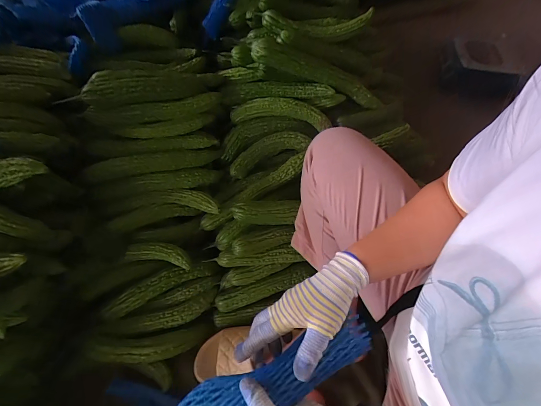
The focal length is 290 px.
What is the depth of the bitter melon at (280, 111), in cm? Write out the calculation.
Edge pixels: (231, 112), (331, 122)
Real size ~ 23.6 cm
Size in the image = sqrt((331 - 231)**2 + (122 - 112)**2) = 100 px
Distance = focal length * real size / size in the image = 290 * 23.6 / 100 = 68.4 cm
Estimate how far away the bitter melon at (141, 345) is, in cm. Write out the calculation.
Edge pixels: (86, 352), (206, 337)
Real size ~ 24.9 cm
Size in the image = sqrt((206 - 86)**2 + (352 - 337)**2) = 121 px
Distance = focal length * real size / size in the image = 290 * 24.9 / 121 = 59.7 cm
